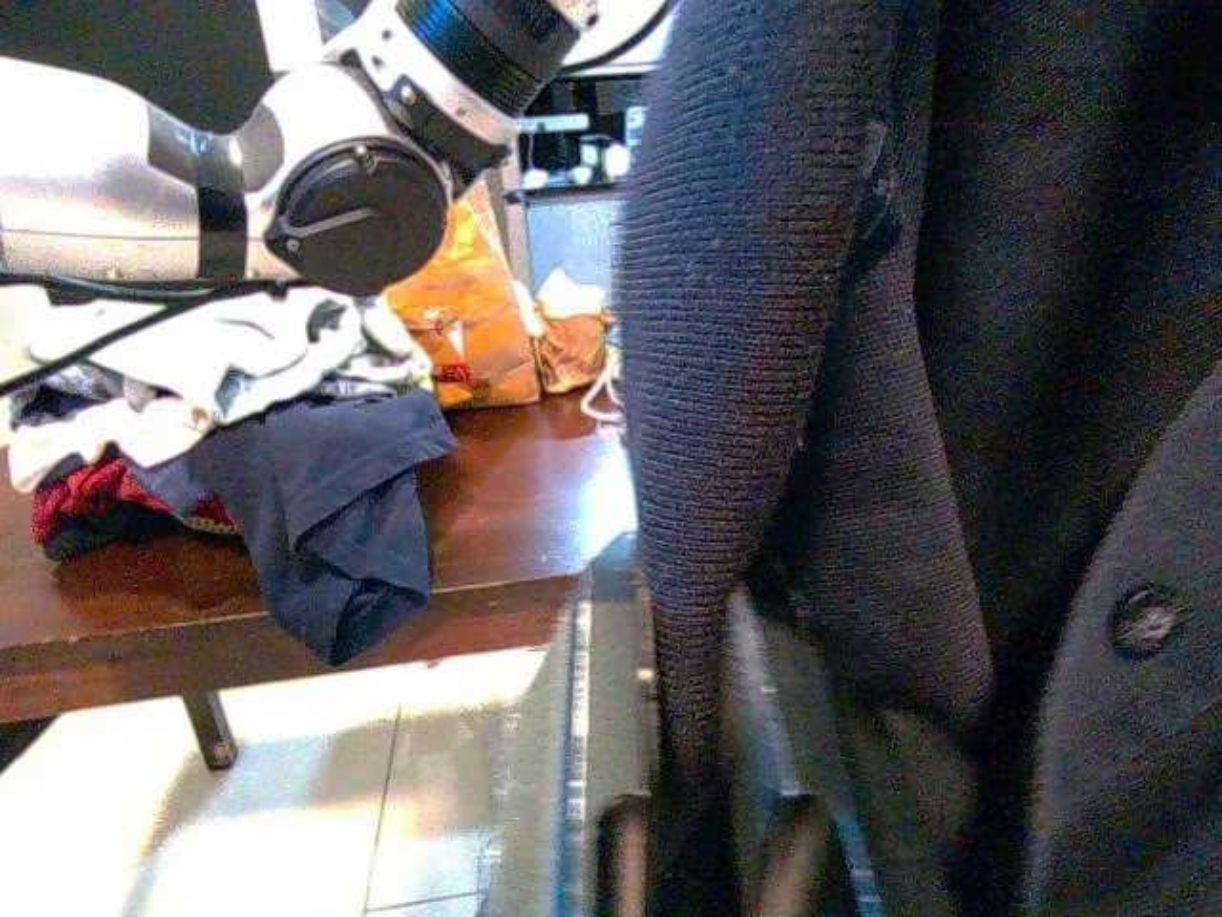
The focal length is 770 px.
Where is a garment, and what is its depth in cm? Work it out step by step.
Location: (316, 482)
Opposite edges: (294, 404), (412, 614)
Size in the image = √((412 - 294)² + (614 - 404)²) = 241 px
Actual size ≈ 19.3 cm
Distance = focal length × actual size / size in the image = 770 × 19.3 / 241 = 61.7 cm
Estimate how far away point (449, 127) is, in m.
0.30
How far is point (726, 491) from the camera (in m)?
0.08
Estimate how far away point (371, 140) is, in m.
0.29
